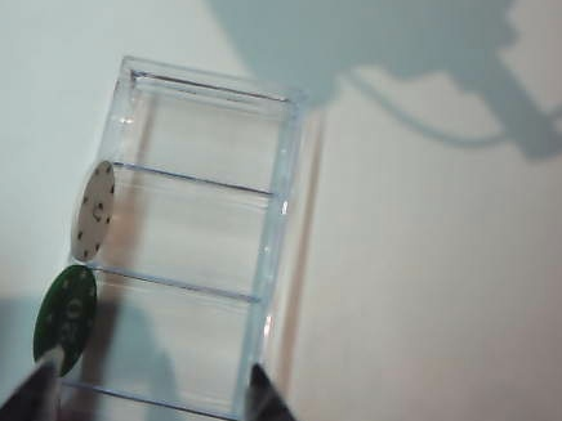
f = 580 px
How far to go forward till I'm level with the green chip (m)? No need to be exact. Number only.
0.08
Is the closest approach of the TCP's axis to the green chip within 0.04 metres? Yes or no?
No
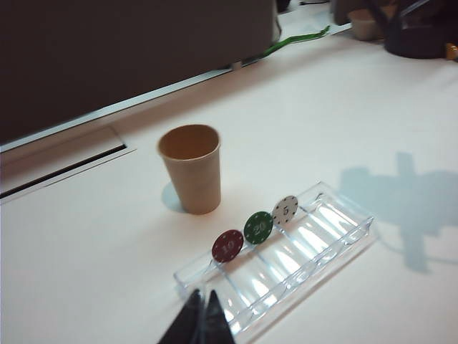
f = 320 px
How far to go forward till I'm level with the tray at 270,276 (m)? No need to be exact. Number only.
0.17
Is the closest approach of the TCP's axis to the tan paper cup at 188,148 within 0.05 metres? Yes or no?
No
